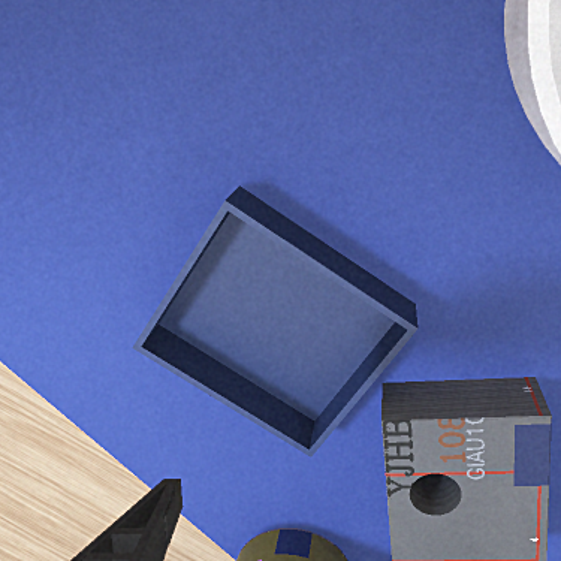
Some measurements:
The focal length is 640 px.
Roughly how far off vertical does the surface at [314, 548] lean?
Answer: approx. 0 deg
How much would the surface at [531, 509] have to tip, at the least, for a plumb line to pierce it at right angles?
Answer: approx. 0 deg
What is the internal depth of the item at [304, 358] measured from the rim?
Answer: approx. 1.9 centimetres
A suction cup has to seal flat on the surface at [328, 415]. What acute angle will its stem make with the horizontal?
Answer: approx. 3 deg
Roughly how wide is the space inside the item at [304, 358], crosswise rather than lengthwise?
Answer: approx. 6.3 centimetres
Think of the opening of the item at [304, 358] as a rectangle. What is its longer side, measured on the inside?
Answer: approx. 7.4 centimetres
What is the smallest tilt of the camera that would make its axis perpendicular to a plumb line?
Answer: approx. 66 deg
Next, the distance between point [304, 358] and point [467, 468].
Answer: approx. 7.3 centimetres
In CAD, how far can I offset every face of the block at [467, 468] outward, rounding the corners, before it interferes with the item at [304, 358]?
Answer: approx. 1.0 centimetres
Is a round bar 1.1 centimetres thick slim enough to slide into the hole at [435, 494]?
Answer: yes
